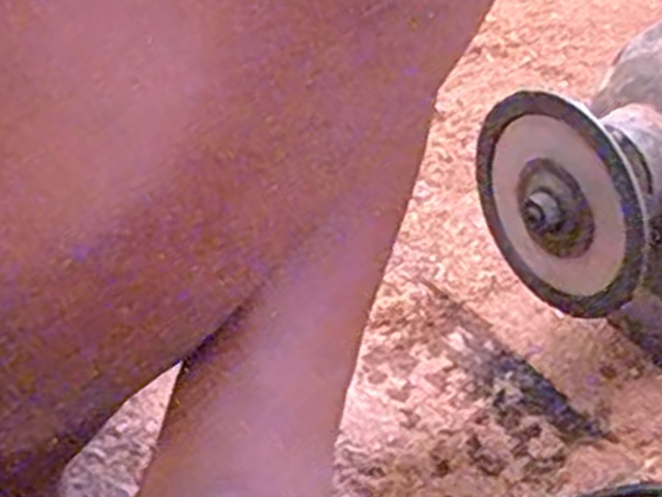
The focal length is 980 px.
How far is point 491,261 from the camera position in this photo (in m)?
0.669

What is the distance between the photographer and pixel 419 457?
1.763ft

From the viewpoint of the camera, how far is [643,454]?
1.727 feet

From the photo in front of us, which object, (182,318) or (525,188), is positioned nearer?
(182,318)

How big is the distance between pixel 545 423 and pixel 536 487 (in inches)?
1.99

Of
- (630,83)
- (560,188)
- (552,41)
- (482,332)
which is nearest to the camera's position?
(560,188)

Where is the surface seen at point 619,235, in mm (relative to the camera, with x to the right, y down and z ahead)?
(144, -7, 476)

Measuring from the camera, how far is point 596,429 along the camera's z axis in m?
0.549

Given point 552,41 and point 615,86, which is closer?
point 615,86

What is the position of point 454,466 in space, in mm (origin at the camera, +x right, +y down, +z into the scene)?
(68, 121, 532)

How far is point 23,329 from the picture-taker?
0.313 m

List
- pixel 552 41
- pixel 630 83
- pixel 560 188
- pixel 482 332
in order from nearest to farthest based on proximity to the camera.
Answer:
pixel 560 188, pixel 630 83, pixel 482 332, pixel 552 41

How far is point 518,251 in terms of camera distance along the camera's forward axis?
1.786 feet

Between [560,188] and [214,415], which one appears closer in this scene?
[214,415]

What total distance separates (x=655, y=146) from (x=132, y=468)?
33.0 cm

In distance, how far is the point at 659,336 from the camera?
1.978 feet

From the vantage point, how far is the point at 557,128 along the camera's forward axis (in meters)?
0.479

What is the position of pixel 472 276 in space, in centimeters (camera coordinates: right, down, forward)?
(9.6, 1.9, 65.9)

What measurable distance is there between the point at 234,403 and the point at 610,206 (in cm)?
25.0

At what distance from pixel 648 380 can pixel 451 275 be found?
5.97 inches

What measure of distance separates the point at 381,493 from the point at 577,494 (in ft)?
0.346

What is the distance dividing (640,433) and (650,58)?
21.2 cm

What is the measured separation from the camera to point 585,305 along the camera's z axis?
0.521 meters
